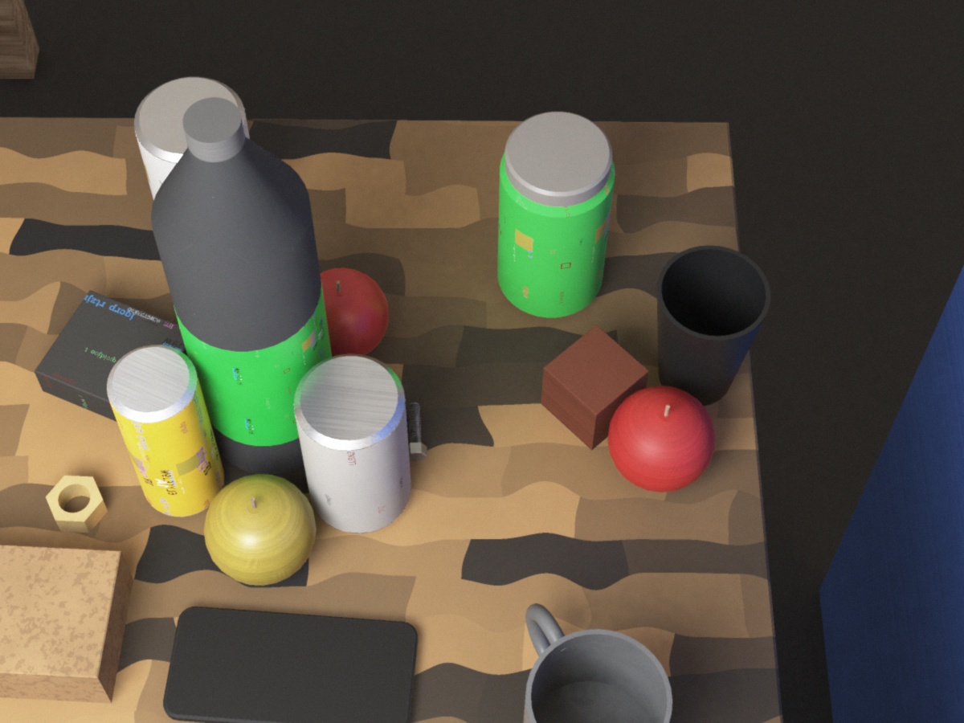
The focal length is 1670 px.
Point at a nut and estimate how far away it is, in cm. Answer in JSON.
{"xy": [71, 491], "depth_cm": 108.3}
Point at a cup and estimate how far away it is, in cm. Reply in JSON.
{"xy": [708, 308], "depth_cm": 111.7}
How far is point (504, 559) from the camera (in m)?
1.070
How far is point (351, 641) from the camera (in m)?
1.032
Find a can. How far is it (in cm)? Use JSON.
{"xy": [354, 442], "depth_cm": 97.6}
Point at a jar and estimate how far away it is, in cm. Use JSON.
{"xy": [554, 214], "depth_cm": 105.6}
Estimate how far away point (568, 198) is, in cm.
104.5
